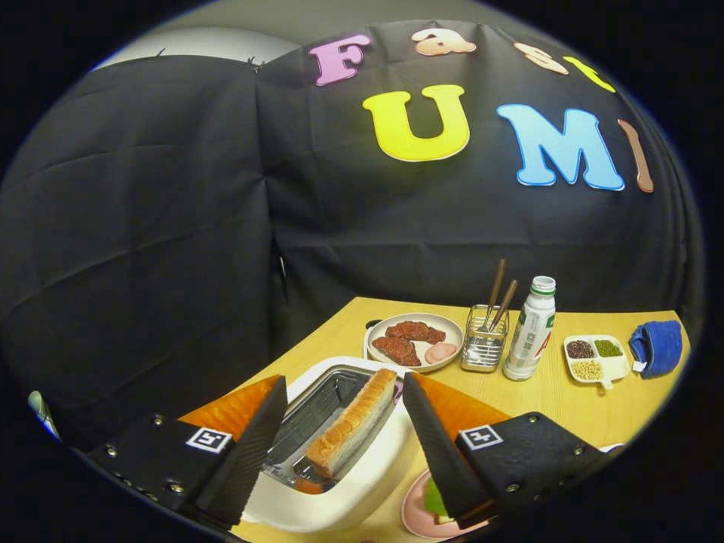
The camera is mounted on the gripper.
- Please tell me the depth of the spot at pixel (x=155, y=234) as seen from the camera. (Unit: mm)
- About 509 millimetres
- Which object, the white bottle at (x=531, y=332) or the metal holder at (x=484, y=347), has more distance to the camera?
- The metal holder
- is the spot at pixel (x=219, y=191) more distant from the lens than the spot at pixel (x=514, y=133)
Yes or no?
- Yes
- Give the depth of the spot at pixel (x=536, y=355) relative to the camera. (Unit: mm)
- About 307 millimetres
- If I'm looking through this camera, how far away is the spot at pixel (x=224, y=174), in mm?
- About 687 millimetres
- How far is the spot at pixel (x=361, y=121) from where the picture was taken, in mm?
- About 643 millimetres
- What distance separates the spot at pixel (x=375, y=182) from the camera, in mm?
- About 692 millimetres
